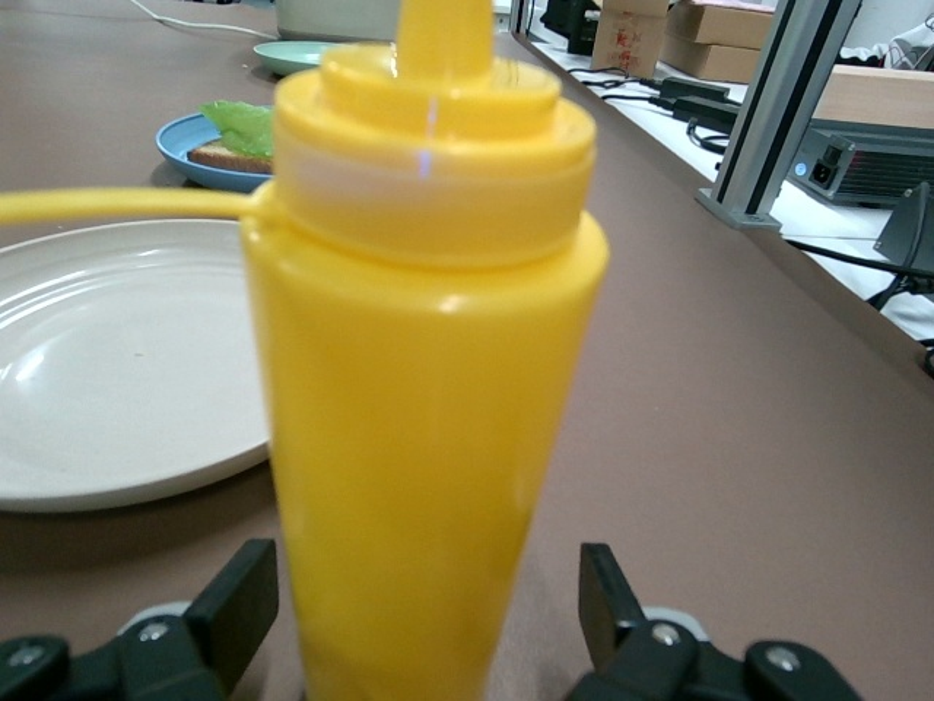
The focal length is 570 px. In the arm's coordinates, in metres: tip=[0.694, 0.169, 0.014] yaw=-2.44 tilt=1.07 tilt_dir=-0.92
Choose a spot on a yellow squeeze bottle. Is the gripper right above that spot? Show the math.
Yellow squeeze bottle: pixel (423, 409)
Where the gripper would land: (430, 591)
Error right in the image ~ -0.004 m
Error up in the image ~ -0.051 m (as if seen from straight overhead; perspective puts the point's pixel above the landing spot)
Image right, in the arm's axes = (cos(yaw), sin(yaw)) = (cos(-2.44), sin(-2.44)) = (-0.764, -0.645)
Image up, in the arm's axes = (-sin(yaw), cos(yaw)) = (0.645, -0.764)
Move = error right * image right + error up * image up = -0.004 * (-0.764, -0.645) + (-0.051) * (0.645, -0.764) = (-0.030, 0.042) m
Goal = tip + move = (0.694, 0.169) + (-0.030, 0.042) = (0.664, 0.211) m
Length of the move = sqrt((-0.030)**2 + 0.042**2) = 0.052 m
Lined up (within 0.02 m)? 0.052 >= 0.02, so no
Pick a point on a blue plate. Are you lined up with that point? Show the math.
Blue plate: pixel (183, 145)
Where the gripper would land: (430, 591)
Error right in the image ~ -0.212 m
Error up in the image ~ 0.363 m
Image right, in the arm's axes = (cos(yaw), sin(yaw)) = (cos(-2.44), sin(-2.44)) = (-0.764, -0.645)
Image up, in the arm's axes = (-sin(yaw), cos(yaw)) = (0.645, -0.764)
Move = error right * image right + error up * image up = -0.212 * (-0.764, -0.645) + 0.363 * (0.645, -0.764) = (0.396, -0.141) m
Goal = tip + move = (0.694, 0.169) + (0.396, -0.141) = (1.090, 0.028) m
Length of the move = sqrt(0.396**2 + (-0.141)**2) = 0.420 m
Lined up (within 0.02 m)? 0.420 >= 0.02, so no
